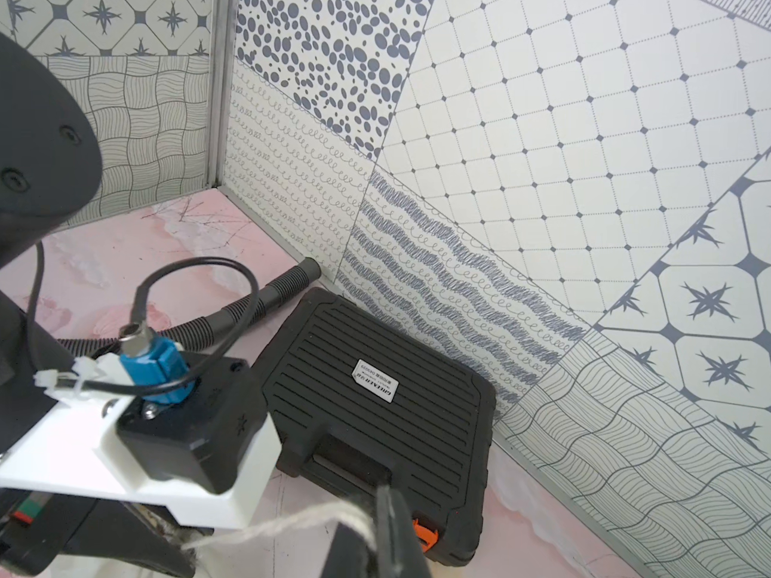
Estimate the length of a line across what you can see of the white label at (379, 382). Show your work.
Real span ~ 7.1 cm
Endpoints: (354, 368), (395, 392)
Span in the image = sqrt((395 - 354)**2 + (392 - 368)**2) = 48 px
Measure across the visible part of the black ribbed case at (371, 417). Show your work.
Real span ~ 36.1 cm
Endpoints: (261, 353), (485, 484)
Span in the image = sqrt((485 - 261)**2 + (484 - 353)**2) = 259 px
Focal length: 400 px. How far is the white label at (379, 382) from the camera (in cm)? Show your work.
Distance from the camera = focal length * real span / span in the image = 400 * 7.1 / 48 = 59.2 cm
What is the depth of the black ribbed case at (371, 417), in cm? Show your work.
Distance from the camera = focal length * real span / span in the image = 400 * 36.1 / 259 = 55.8 cm
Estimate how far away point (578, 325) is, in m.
0.581
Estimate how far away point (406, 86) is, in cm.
60.6
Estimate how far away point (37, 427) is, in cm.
14.4
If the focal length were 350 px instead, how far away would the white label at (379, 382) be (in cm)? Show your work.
Distance from the camera = focal length * real span / span in the image = 350 * 7.1 / 48 = 51.8 cm
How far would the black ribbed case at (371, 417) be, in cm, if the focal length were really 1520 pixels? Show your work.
Distance from the camera = focal length * real span / span in the image = 1520 * 36.1 / 259 = 211.9 cm
